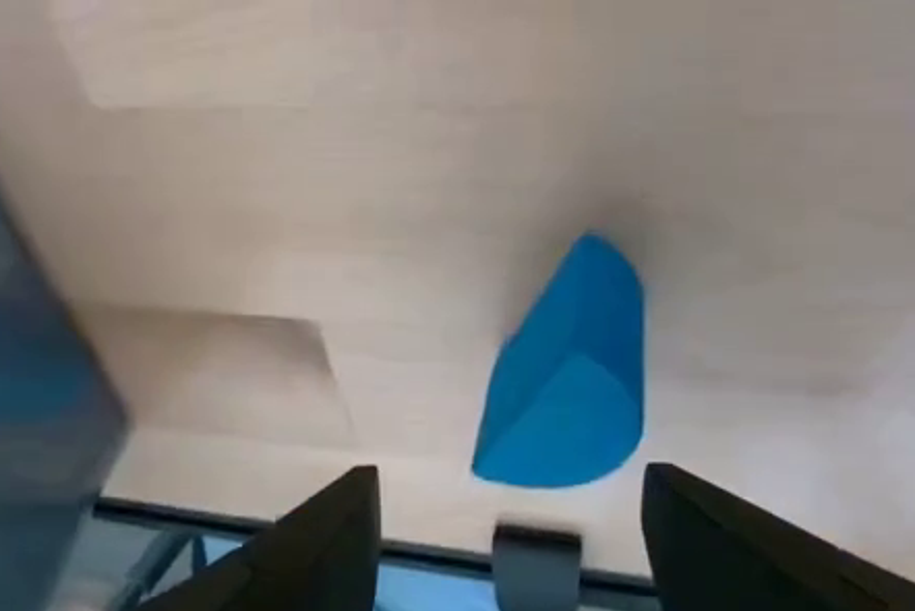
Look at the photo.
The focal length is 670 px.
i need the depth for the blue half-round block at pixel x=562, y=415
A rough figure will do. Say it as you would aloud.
Eleven centimetres.
